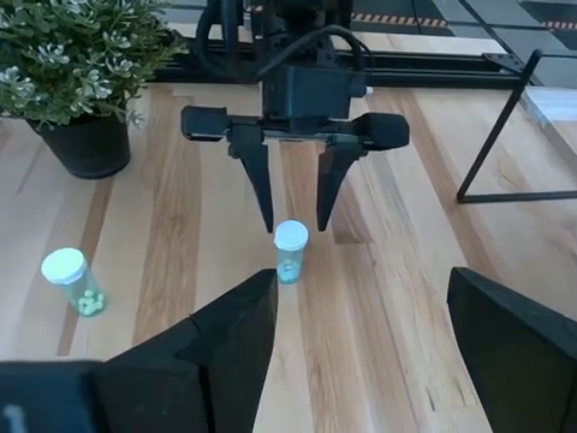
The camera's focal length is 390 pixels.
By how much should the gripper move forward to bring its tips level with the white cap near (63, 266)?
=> 145mm ahead.
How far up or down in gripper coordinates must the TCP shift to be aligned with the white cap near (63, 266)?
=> Move 70mm down.
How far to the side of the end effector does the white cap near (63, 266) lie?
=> It comes to 197mm left.
